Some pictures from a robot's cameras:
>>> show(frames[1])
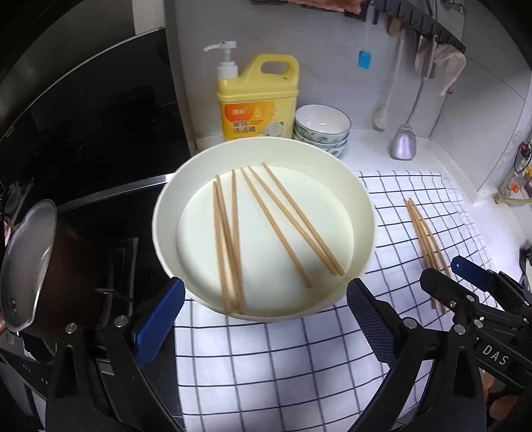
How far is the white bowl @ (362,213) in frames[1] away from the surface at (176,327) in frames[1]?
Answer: 11.6 inches
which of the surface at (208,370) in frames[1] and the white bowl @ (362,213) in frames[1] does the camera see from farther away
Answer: the white bowl @ (362,213) in frames[1]
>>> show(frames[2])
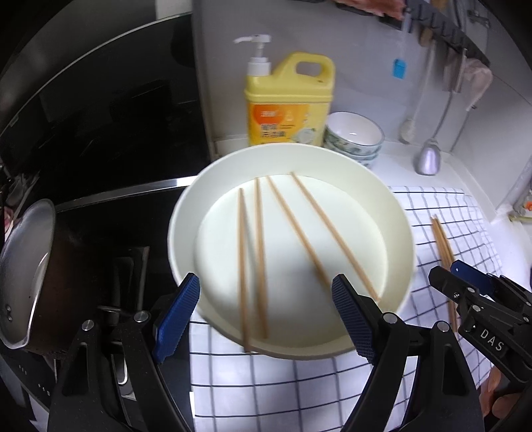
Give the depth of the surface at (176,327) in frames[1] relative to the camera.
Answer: 8.5 inches
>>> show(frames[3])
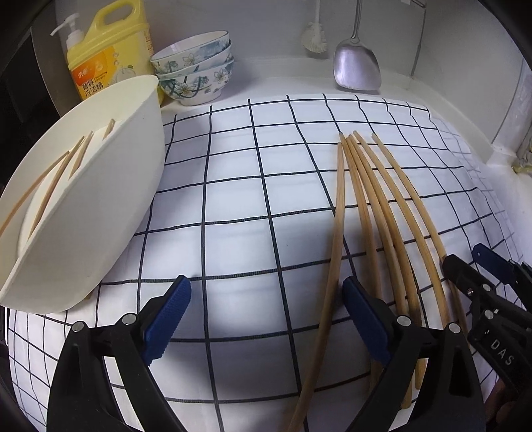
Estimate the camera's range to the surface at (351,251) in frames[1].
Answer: 10.7 inches
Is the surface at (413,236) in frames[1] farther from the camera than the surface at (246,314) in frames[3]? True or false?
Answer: true
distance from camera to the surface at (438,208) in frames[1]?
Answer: 14.1 inches
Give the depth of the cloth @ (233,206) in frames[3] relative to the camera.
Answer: 5.8 inches
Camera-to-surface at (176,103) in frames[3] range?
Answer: 10.5 inches
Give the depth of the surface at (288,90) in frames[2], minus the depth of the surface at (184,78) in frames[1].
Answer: -2.0 inches
